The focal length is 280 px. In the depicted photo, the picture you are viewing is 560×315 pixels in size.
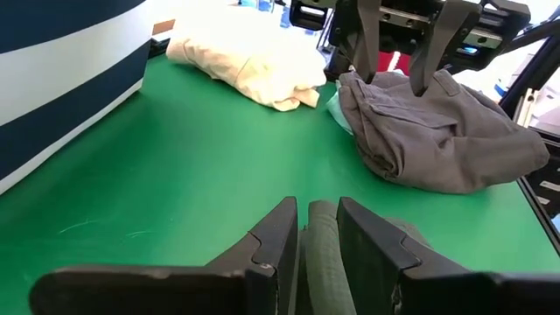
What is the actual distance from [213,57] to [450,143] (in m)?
0.417

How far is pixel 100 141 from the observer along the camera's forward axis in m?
0.354

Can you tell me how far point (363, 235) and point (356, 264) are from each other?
0.038 feet

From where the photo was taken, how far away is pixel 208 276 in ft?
0.114

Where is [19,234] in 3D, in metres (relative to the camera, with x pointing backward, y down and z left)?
(-0.244, 0.064, 0.229)

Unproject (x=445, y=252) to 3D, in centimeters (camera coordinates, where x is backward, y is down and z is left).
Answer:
(-32.2, 10.6, -18.8)

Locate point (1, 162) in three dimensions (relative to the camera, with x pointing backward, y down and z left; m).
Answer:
(-0.246, 0.002, 0.247)

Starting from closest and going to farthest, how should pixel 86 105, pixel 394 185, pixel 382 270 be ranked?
pixel 382 270
pixel 86 105
pixel 394 185

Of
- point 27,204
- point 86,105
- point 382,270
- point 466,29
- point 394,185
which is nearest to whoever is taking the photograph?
point 382,270

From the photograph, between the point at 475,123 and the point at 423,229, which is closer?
the point at 423,229

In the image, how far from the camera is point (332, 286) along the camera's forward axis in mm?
184

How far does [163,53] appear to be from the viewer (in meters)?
0.592

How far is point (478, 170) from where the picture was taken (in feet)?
1.325

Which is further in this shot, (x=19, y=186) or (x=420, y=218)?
(x=420, y=218)

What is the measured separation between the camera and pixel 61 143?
31.9cm

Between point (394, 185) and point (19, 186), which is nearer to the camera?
point (19, 186)

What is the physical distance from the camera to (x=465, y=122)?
438 millimetres

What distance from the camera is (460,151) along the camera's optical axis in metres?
0.410

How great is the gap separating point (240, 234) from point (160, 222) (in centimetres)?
8.0

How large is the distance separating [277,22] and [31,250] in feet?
1.727

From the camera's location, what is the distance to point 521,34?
1.716 ft

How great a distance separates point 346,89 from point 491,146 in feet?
0.767

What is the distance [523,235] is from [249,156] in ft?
1.249
